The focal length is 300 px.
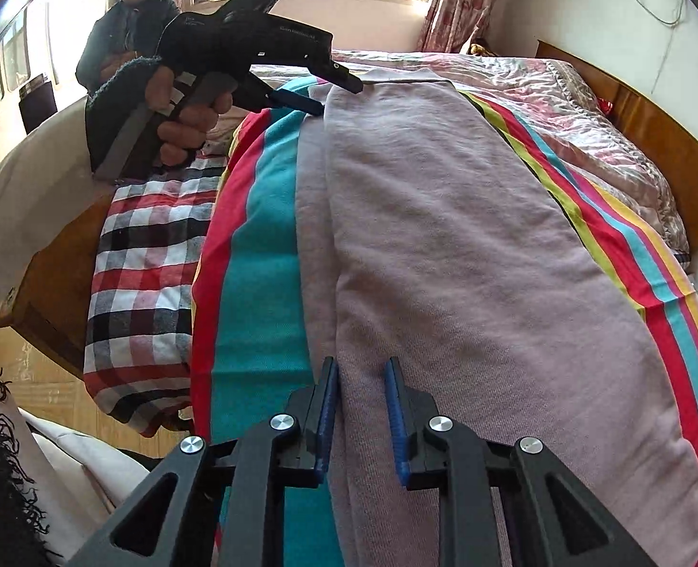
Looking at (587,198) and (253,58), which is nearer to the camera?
(253,58)

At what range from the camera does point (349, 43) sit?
1.456 meters

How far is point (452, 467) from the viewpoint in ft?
0.193

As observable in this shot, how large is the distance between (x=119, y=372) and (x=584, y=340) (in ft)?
1.680

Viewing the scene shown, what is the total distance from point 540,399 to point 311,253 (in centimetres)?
14.1

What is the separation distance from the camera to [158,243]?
41.1cm

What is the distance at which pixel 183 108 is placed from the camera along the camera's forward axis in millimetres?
157

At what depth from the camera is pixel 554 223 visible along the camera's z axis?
18.4 centimetres

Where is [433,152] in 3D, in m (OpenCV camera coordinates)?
(0.065, -0.104, 0.209)

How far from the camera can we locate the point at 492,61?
1.092 meters

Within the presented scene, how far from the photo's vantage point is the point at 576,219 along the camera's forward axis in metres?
0.222

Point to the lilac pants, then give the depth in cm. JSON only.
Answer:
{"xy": [455, 266], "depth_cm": 15.5}

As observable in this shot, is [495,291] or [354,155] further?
[354,155]

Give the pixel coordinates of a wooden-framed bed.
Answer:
(665, 137)

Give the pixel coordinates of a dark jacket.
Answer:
(120,32)

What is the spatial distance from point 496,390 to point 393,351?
0.052 metres

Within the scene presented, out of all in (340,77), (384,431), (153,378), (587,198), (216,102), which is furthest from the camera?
(153,378)

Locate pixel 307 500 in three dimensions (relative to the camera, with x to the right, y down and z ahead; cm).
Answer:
(-1.8, 8.8, 9.6)

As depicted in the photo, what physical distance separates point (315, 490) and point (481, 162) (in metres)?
0.249

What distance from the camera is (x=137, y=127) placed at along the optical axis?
0.462 ft
